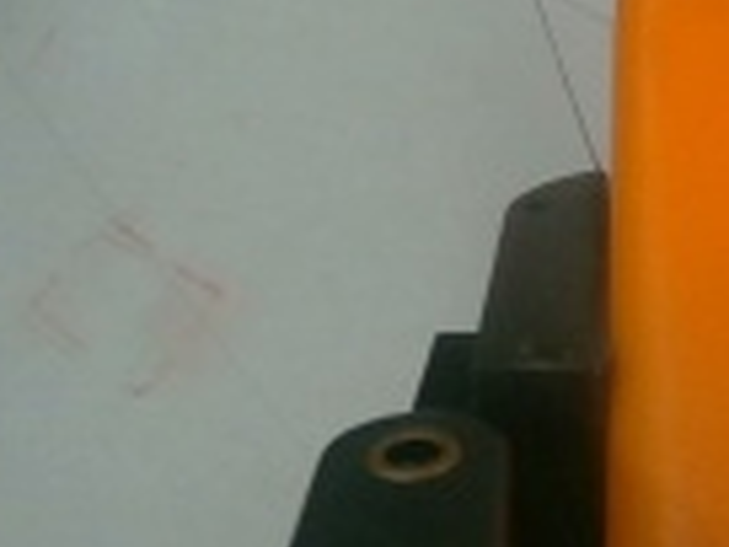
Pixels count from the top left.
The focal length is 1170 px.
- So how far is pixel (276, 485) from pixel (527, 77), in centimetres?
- I get 8.5 centimetres.
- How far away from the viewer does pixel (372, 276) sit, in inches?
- Somewhere near 8.3 inches.
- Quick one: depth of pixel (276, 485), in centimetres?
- 19.9 centimetres, roughly.
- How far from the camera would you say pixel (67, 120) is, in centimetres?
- About 28.2 centimetres.
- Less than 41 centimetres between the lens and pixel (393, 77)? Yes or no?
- yes
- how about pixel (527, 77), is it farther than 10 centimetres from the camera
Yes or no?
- yes
